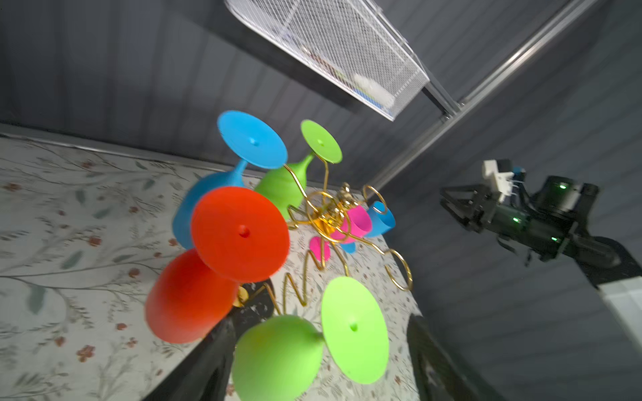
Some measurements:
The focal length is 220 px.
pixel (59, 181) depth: 370 mm
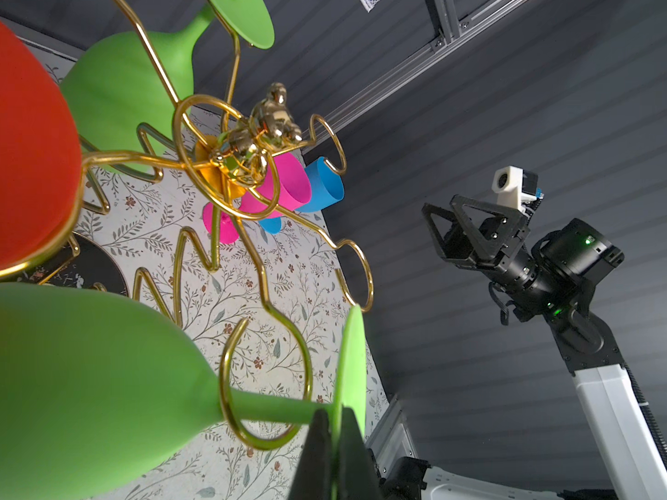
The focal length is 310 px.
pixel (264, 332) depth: 536 mm
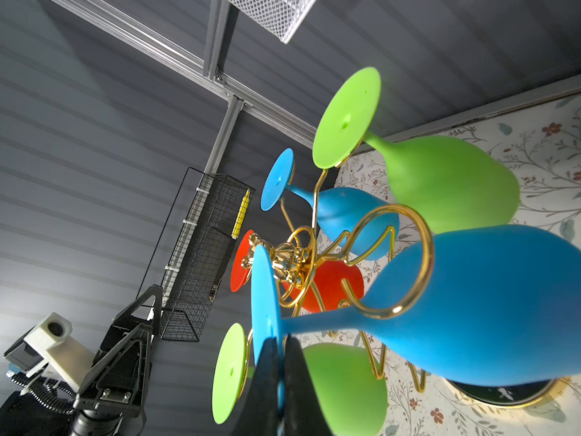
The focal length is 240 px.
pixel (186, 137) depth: 667 mm
